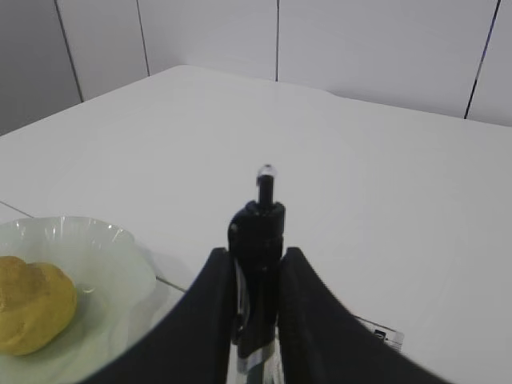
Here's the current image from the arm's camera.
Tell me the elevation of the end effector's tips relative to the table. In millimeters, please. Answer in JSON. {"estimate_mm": 215}
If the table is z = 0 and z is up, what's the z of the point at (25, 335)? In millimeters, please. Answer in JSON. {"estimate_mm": 37}
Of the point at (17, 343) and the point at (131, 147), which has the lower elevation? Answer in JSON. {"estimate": "point at (131, 147)"}
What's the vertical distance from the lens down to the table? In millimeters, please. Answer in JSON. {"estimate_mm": 300}
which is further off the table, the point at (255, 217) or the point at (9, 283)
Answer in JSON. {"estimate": "point at (255, 217)"}
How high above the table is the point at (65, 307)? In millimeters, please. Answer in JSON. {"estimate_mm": 37}
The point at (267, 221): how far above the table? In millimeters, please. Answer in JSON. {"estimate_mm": 235}
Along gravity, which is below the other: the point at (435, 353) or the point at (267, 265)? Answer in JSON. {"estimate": "point at (435, 353)"}
